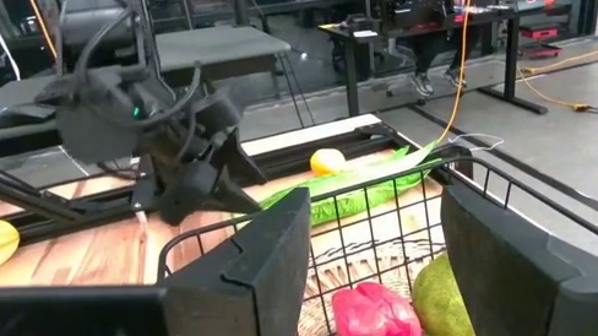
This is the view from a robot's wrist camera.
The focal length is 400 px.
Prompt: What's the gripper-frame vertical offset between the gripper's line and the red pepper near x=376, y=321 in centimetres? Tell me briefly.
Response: Should be 18.1 centimetres down.

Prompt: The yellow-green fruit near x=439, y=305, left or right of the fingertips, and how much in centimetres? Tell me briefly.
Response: 6.4 centimetres right, roughly.

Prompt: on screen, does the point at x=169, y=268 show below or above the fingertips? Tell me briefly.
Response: In the photo, the point at x=169, y=268 is below the fingertips.

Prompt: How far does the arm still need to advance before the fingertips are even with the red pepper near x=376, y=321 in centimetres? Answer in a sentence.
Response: I'd say 13.2 centimetres.

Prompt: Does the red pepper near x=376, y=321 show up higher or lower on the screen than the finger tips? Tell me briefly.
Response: In the photo, the red pepper near x=376, y=321 appears lower than the finger tips.

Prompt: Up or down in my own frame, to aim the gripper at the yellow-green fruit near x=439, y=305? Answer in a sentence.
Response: The gripper should go down.

